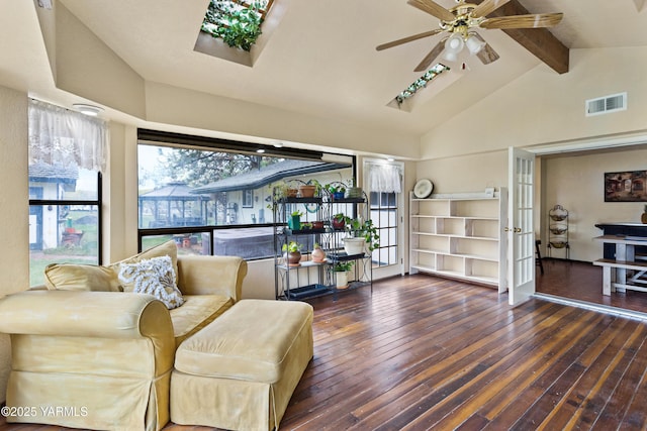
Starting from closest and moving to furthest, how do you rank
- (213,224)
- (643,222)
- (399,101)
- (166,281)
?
(166,281)
(213,224)
(399,101)
(643,222)

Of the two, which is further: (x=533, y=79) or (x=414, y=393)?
(x=533, y=79)

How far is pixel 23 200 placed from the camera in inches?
87.1

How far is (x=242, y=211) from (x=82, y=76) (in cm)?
203

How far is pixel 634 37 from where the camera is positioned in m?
3.27

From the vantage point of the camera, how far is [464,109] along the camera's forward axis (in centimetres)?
489

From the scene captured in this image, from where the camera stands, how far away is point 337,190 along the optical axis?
14.1 feet

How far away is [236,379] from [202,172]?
2.45 m

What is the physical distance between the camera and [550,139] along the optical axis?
159 inches

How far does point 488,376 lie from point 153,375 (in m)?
2.27

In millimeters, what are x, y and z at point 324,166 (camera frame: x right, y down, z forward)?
(8, -739, 4727)

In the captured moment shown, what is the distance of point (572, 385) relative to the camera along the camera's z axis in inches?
88.2

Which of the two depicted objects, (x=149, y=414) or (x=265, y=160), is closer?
(x=149, y=414)

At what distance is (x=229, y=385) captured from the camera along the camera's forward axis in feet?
5.94

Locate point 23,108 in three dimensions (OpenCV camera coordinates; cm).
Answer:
(-209, -75, 221)

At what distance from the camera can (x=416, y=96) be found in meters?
4.55

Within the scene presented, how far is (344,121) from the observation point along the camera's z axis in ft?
14.5

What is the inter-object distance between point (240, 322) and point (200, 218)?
1.81m

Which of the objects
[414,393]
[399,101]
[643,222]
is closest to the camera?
[414,393]

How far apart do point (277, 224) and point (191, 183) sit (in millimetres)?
1179

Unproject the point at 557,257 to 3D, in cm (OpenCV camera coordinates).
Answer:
(525, 95, 711)

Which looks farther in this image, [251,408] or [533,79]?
[533,79]

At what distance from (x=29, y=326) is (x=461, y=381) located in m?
2.73
